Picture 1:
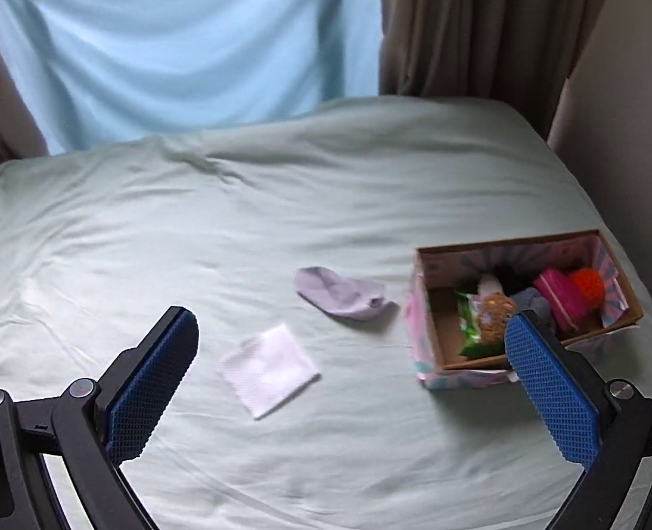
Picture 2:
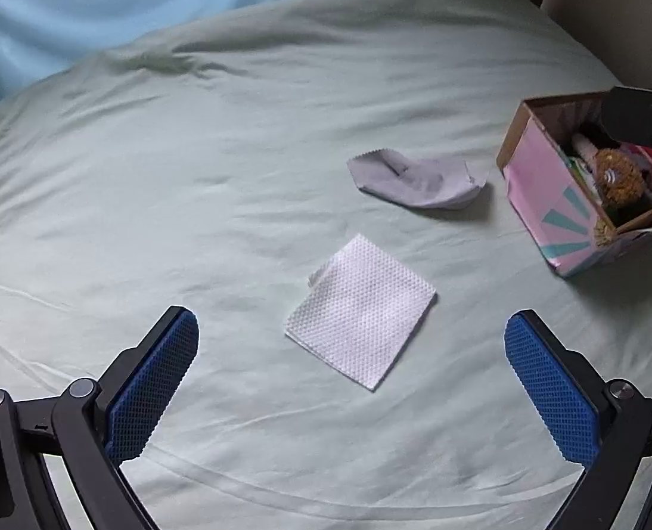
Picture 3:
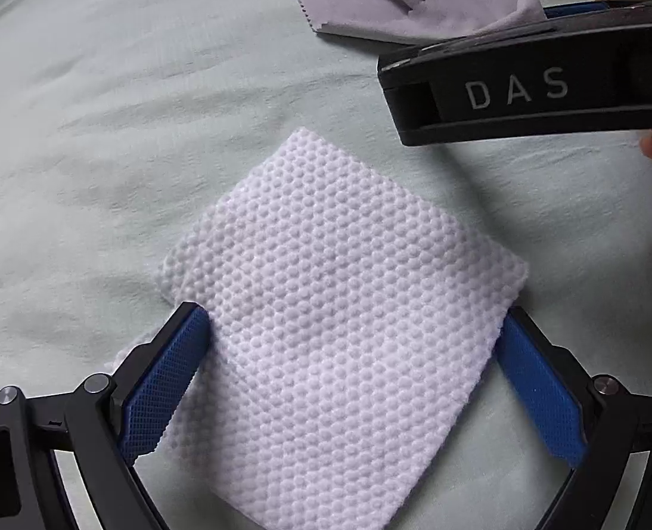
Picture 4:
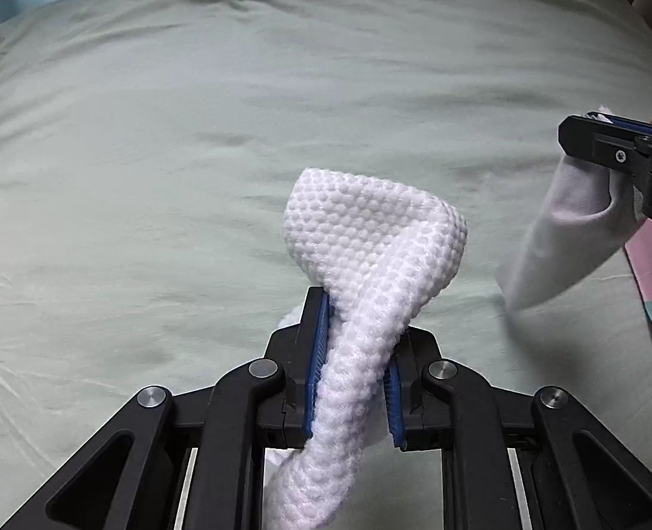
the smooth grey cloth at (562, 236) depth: 13.7 cm
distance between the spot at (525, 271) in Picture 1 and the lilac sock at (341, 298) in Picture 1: 29.2 cm
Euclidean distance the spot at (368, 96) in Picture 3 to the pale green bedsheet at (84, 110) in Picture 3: 13.4 cm
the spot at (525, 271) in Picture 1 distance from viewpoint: 51.5 cm
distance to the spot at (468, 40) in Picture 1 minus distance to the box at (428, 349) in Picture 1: 31.0 cm
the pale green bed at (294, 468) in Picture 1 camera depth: 41.8 cm
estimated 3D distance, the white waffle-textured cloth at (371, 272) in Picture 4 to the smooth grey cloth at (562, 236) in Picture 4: 9.7 cm
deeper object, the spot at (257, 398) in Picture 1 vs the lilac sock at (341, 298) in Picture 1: the lilac sock at (341, 298) in Picture 1
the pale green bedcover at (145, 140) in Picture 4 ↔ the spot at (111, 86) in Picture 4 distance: 10.1 cm
